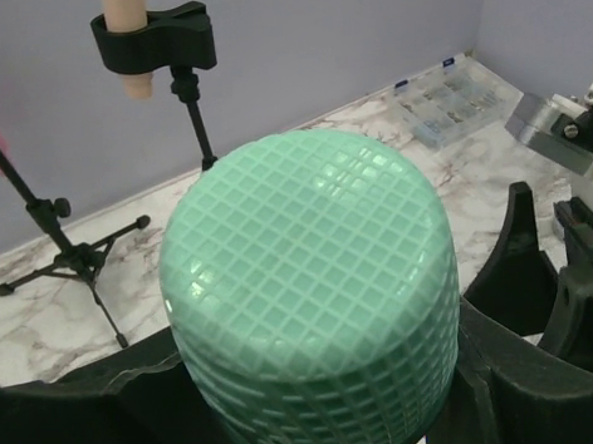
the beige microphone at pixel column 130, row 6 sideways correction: 0.19 meters left
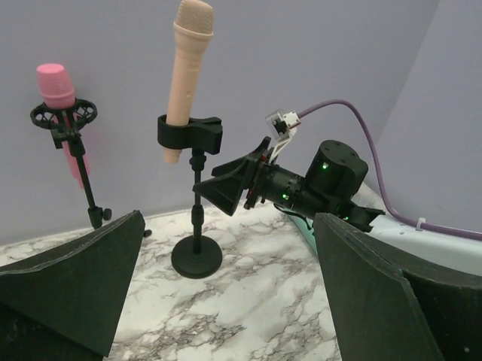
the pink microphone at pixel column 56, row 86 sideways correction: 0.27 meters left
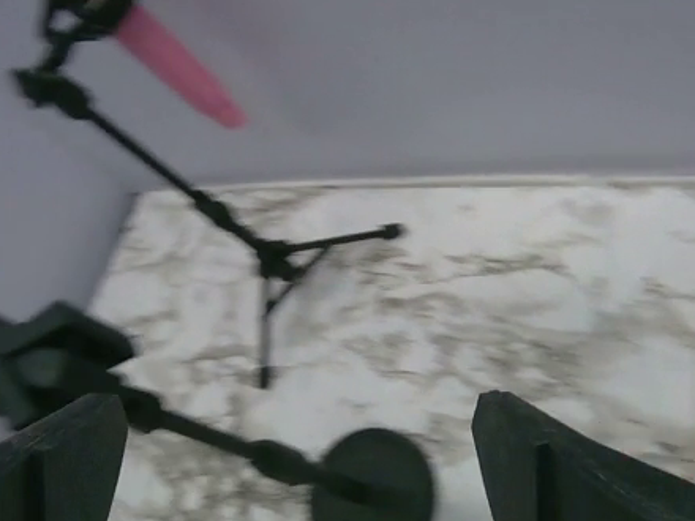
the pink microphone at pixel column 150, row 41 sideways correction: 0.12 meters left
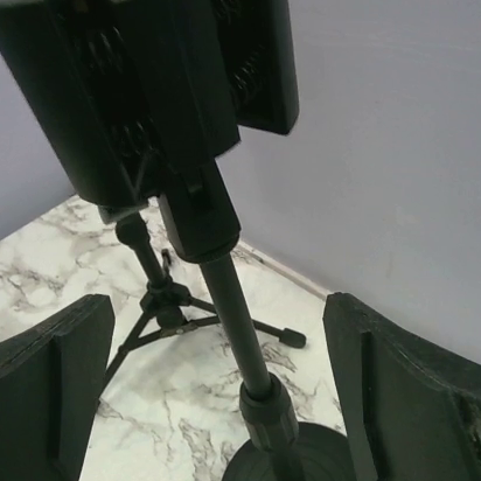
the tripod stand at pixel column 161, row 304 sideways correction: 0.05 meters left
